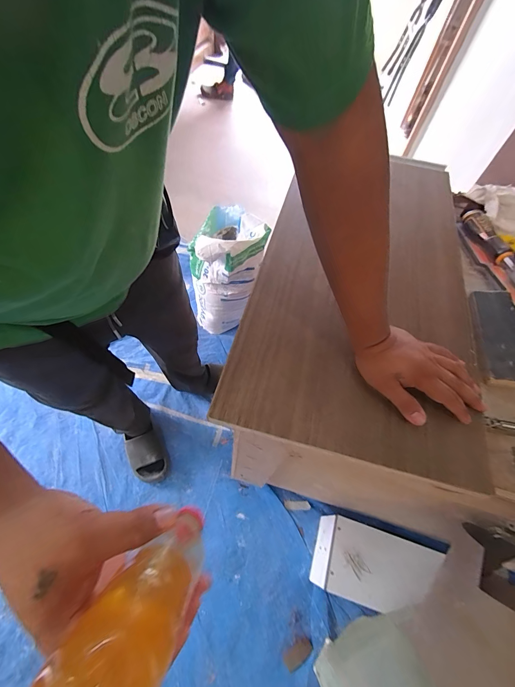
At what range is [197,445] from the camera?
1.106 meters

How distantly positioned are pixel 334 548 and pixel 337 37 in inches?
39.54

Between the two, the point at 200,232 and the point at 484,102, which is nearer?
the point at 200,232

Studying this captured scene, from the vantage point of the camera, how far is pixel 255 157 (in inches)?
82.67

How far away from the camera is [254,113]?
2.101 m

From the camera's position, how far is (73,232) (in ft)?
0.763

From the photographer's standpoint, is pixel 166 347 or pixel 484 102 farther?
pixel 484 102

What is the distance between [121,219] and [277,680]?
1161 mm

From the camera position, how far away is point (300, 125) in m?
0.238

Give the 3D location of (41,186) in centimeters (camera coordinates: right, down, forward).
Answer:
(-14.1, -10.2, 19.9)

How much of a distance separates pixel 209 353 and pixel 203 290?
0.271 meters

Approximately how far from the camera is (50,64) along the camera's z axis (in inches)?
6.25

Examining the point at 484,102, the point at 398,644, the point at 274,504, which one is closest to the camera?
the point at 398,644

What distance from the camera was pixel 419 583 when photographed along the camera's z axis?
77.1cm

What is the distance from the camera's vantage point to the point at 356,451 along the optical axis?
0.365 metres

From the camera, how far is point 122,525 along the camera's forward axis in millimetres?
201

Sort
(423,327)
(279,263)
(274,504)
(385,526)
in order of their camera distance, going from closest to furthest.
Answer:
(423,327)
(279,263)
(385,526)
(274,504)

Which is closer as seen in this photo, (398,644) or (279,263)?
(279,263)

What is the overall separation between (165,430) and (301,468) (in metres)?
0.643

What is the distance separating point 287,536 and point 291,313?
0.842 m

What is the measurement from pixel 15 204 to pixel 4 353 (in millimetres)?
347

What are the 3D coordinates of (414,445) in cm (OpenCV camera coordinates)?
(19.1, 12.4, 37.1)

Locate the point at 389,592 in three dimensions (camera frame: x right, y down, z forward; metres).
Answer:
(0.332, 0.625, 0.765)
